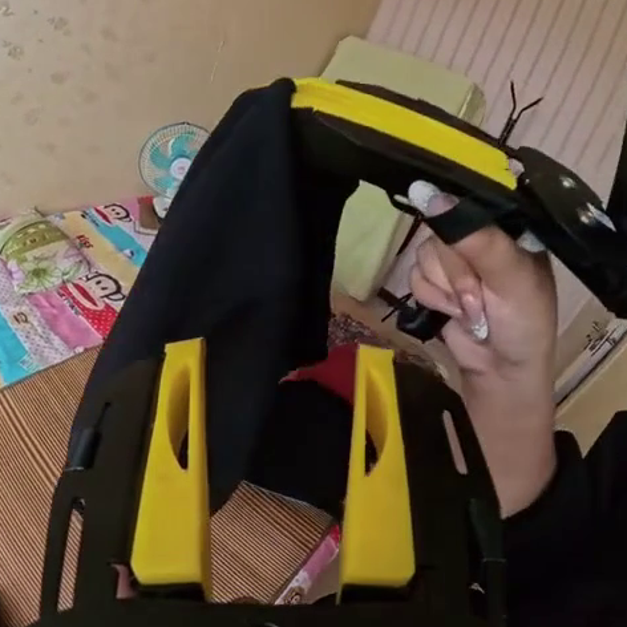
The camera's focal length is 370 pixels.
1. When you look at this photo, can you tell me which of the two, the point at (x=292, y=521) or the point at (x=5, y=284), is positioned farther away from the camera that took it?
point at (x=5, y=284)
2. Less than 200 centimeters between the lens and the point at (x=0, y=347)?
Yep
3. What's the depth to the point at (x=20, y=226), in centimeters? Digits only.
130.6
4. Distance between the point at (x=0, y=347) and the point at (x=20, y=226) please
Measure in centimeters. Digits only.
66.5
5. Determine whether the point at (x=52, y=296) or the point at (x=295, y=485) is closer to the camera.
point at (x=295, y=485)
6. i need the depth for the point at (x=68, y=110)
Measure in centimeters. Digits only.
133.7
